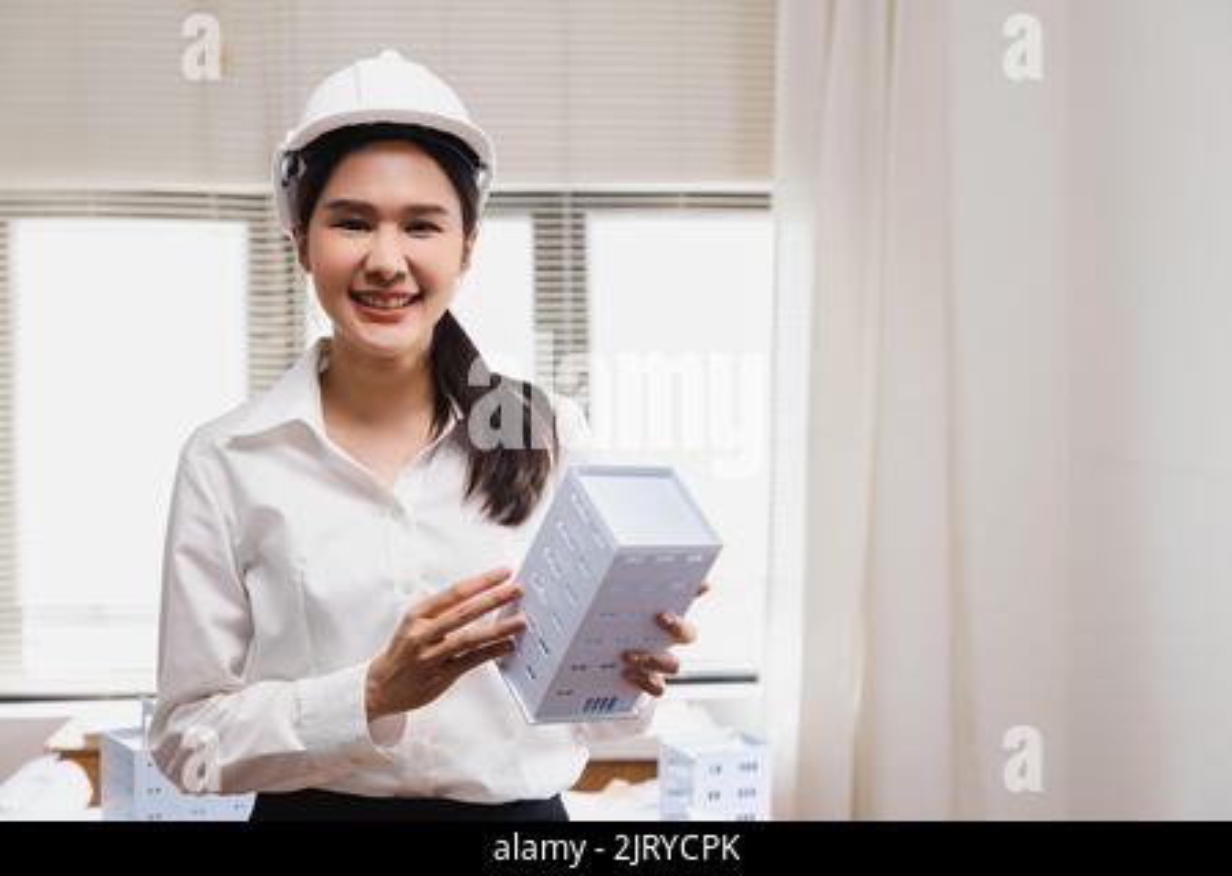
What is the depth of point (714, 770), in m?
2.14
